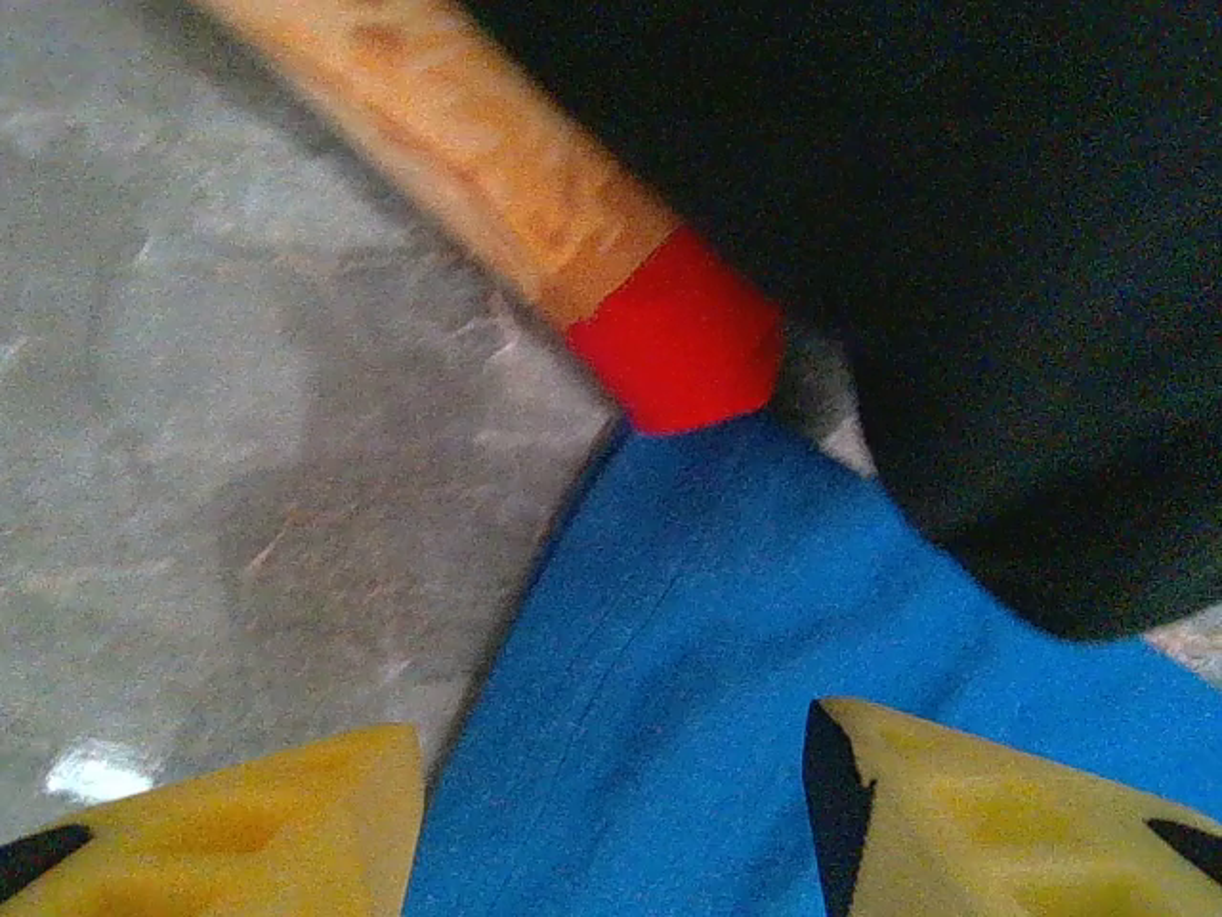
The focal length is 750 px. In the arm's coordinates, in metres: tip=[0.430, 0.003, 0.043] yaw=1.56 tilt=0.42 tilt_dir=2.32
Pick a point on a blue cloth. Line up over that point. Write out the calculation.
Blue cloth: pixel (707, 650)
Where the gripper would land: (558, 649)
Error right in the picture ≈ 0.025 m
Error up in the picture ≈ -0.004 m
Picture right, in the arm's axes = (cos(yaw), sin(yaw)) = (cos(1.56), sin(1.56)) = (0.011, 1.000)
Picture up, in the arm's axes = (-sin(yaw), cos(yaw)) = (-1.000, 0.011)
Move = error right × picture right + error up × picture up = 0.025 × (0.011, 1.000) + (-0.004) × (-1.000, 0.011) = (0.004, 0.025) m
New position = tip + move = (0.430, 0.003) + (0.004, 0.025) = (0.434, 0.028) m
Distance to move = √(0.004² + 0.025²) = 0.025 m
Lined up already (within 0.02 m)? 0.025 ≥ 0.02, so no
